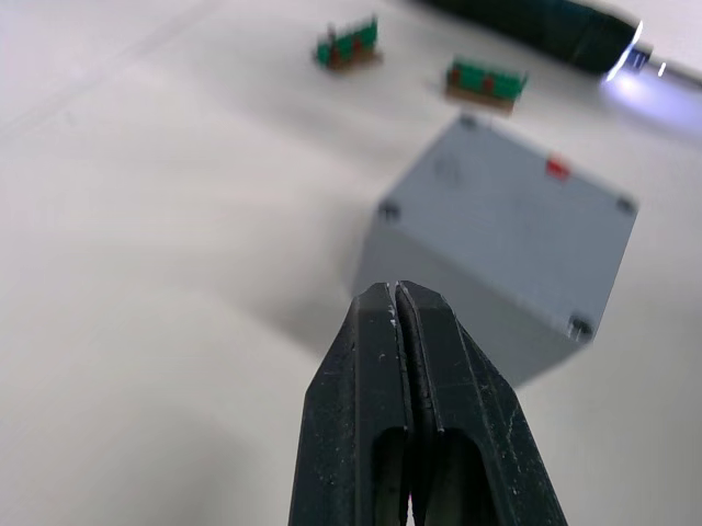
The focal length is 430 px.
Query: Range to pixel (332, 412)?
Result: 2.4 in
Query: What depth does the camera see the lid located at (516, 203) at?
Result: 5.7 in
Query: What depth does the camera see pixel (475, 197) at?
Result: 5.6 in
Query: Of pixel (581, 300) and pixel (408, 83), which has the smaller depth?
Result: pixel (581, 300)
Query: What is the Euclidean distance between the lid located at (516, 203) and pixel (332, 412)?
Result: 4.3 in
